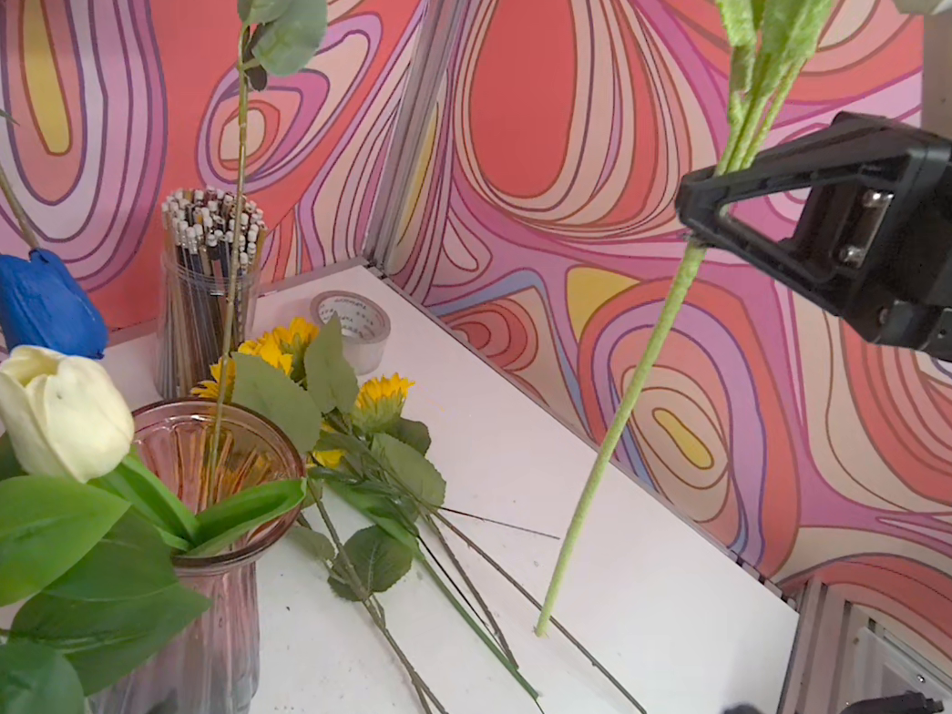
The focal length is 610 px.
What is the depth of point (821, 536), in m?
0.720
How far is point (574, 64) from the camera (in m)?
0.706
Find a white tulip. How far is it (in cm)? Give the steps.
Location: (56, 398)
Opposite edges: (35, 346), (92, 478)
Span in the image = √((92 - 35)² + (478 - 346)²) = 144 px
Real span ≈ 4.1 cm
Depth = focal length · real span / span in the image = 610 · 4.1 / 144 = 17.4 cm
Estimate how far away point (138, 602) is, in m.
0.192
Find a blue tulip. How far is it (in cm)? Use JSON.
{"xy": [45, 311], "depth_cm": 22.1}
